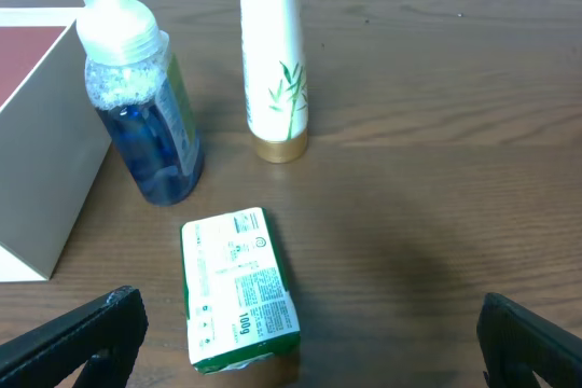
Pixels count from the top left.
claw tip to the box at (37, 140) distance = 21.1cm.
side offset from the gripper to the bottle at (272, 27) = Left by 2.2cm.
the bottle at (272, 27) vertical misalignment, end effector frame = Up by 7.4cm.
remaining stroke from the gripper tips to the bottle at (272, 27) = 16.5cm.
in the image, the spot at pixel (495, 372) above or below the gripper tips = Below.
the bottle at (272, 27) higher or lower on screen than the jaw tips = Higher.
